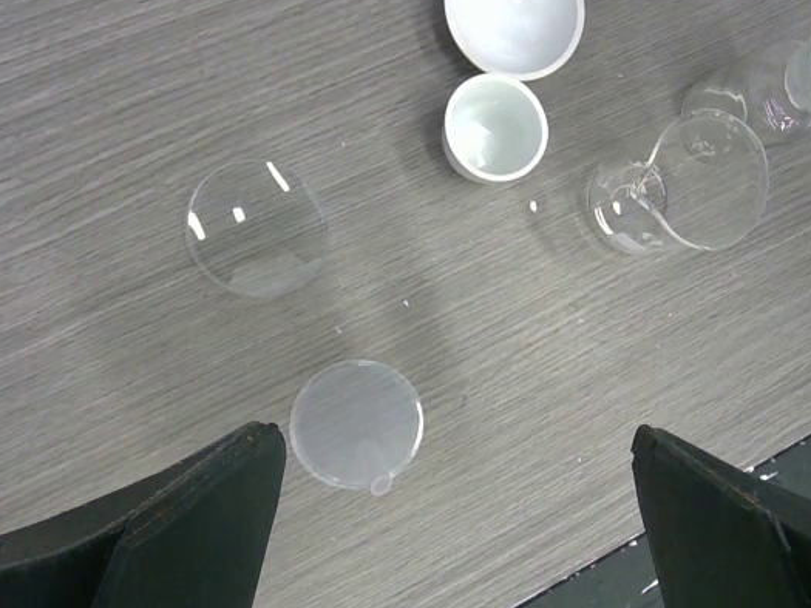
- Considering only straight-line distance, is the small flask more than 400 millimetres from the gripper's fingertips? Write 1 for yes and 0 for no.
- 0
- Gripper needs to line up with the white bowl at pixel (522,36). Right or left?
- Right.
